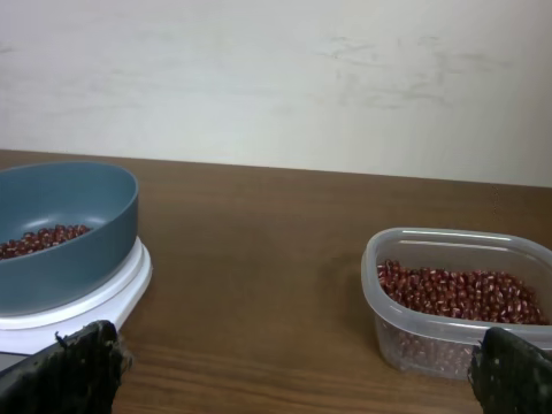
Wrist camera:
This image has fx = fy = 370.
[request] What distance separates point (176, 192) from the camera, in m? A rough figure will do.
[reply] Approximately 0.56 m.
[request] What is the depth value of point (50, 354), in m? A rough figure will do.
[reply] Approximately 0.08 m.
[request] What's the camera depth reading for point (63, 100), in m? A rough figure will do.
[reply] Approximately 0.65 m.
[request] Does point (250, 324) fall at a range of less than 0.8 m from the camera? Write 1 for yes and 0 for no.
[reply] 1
[request] What depth would a depth sensor at the camera report for point (293, 305), in m? A rough figure will do.
[reply] Approximately 0.35 m.
